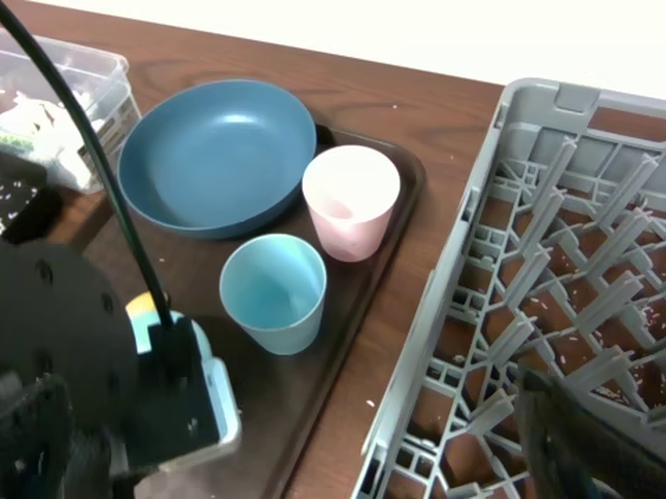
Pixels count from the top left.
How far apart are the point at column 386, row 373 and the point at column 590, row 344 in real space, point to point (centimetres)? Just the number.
15.4
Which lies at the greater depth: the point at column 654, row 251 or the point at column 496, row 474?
point at column 654, row 251
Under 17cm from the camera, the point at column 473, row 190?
no
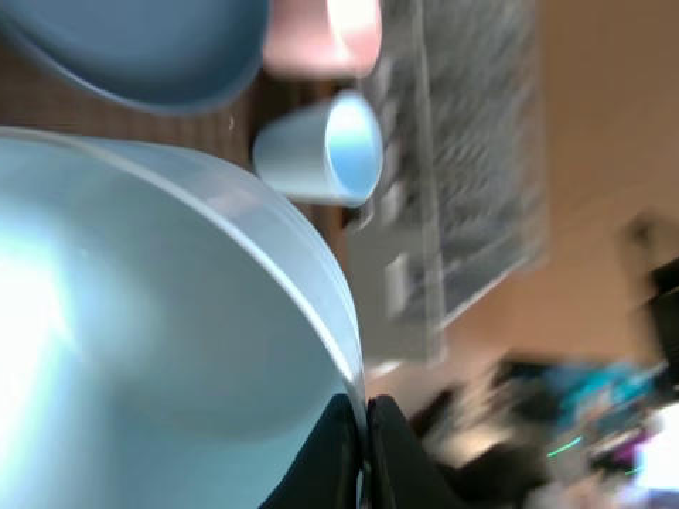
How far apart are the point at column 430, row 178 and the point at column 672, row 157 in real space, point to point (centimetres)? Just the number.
64.7
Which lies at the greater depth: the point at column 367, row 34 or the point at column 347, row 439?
point at column 367, row 34
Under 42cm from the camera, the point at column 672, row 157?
no
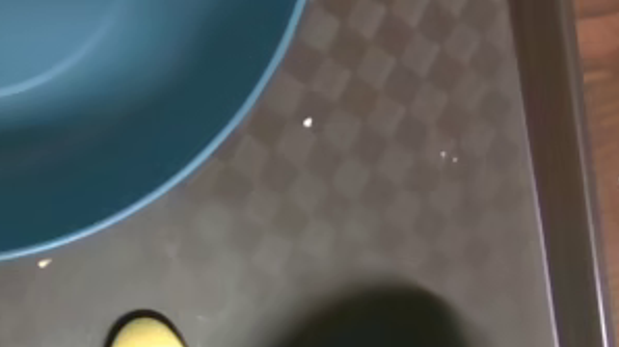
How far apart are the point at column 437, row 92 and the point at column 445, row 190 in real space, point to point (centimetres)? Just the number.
3.6
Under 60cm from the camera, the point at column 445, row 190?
yes
